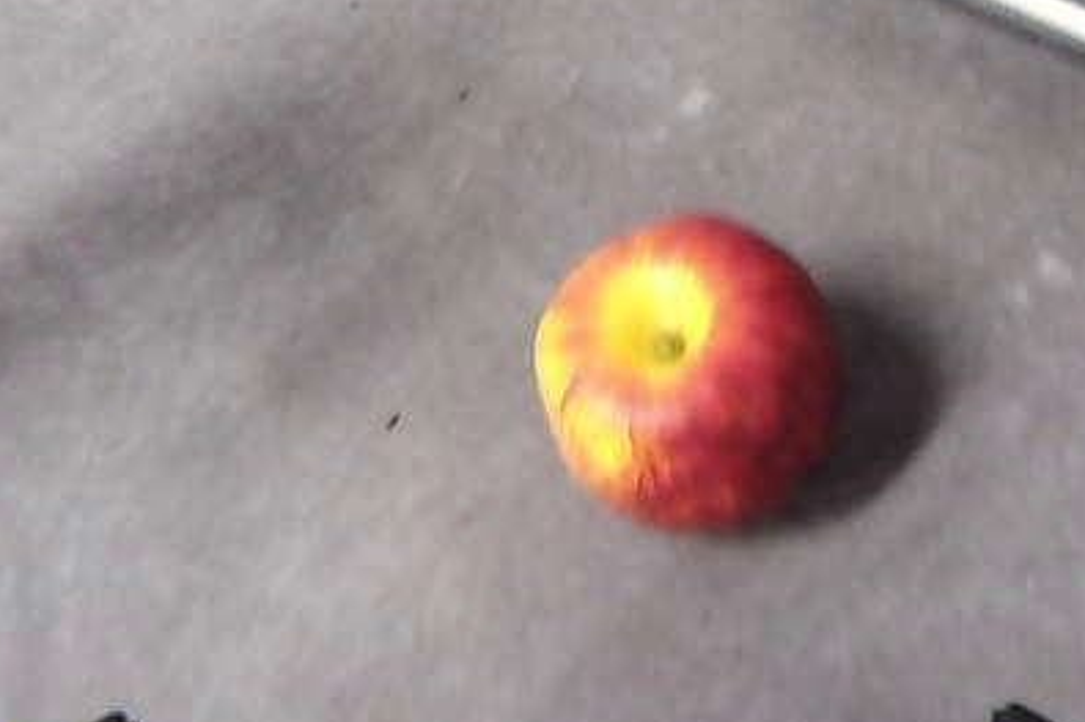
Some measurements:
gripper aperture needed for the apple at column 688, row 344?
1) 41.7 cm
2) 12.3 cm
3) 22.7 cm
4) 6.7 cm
4
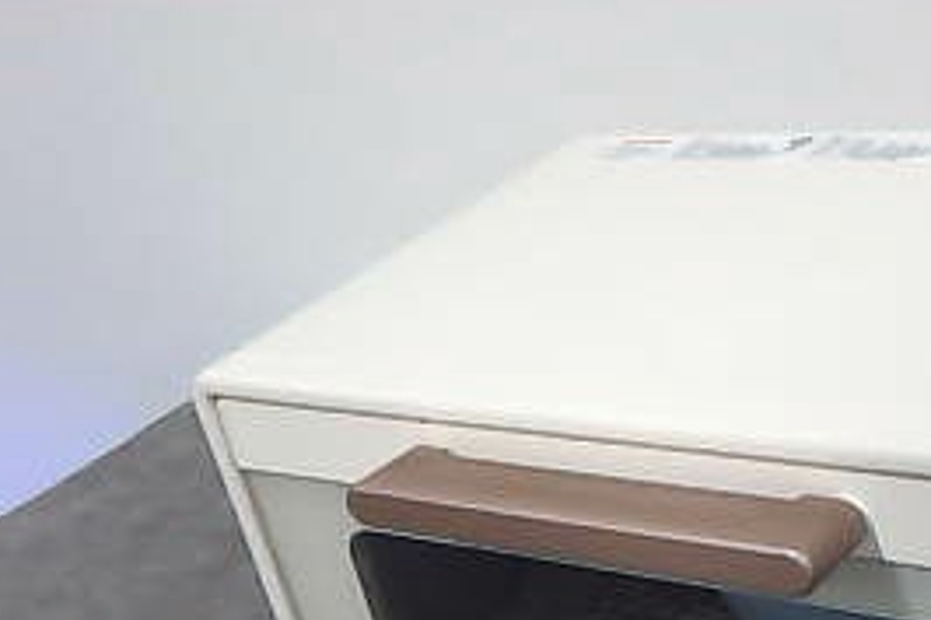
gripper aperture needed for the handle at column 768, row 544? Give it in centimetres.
2.1 cm
